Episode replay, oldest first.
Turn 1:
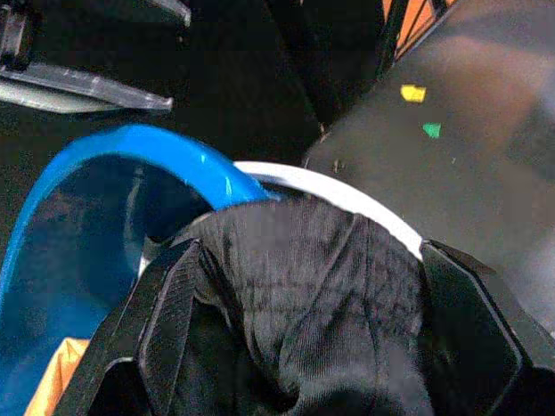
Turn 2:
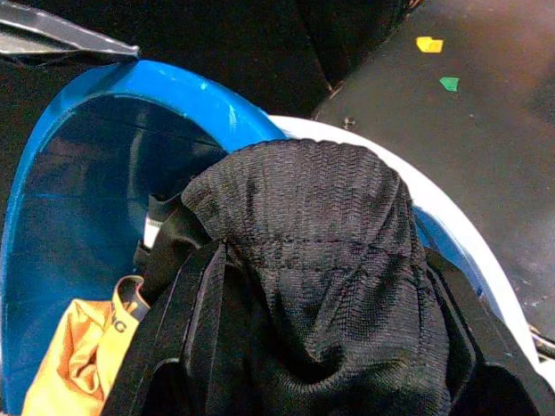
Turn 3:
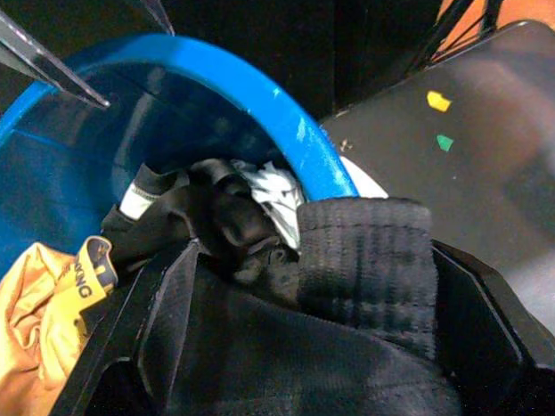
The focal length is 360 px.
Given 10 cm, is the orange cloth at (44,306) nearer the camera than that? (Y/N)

N

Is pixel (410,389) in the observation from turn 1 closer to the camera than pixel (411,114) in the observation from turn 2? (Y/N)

Y

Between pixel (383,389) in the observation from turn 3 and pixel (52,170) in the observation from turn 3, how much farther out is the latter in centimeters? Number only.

17.3

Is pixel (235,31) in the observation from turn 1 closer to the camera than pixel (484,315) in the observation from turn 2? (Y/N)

N

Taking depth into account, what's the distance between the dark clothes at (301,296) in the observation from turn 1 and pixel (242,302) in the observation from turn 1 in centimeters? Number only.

1.8

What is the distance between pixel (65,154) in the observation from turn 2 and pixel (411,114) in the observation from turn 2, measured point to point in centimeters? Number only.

32.9

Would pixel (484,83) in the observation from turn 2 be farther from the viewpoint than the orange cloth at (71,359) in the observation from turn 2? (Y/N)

Y

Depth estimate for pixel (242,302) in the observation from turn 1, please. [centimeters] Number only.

9.9

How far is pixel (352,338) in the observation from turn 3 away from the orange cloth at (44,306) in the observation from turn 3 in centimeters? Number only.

25.4

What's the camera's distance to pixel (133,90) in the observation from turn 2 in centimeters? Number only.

16.5

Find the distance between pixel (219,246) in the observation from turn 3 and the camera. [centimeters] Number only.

23.0

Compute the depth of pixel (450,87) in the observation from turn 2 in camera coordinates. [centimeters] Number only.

37.8

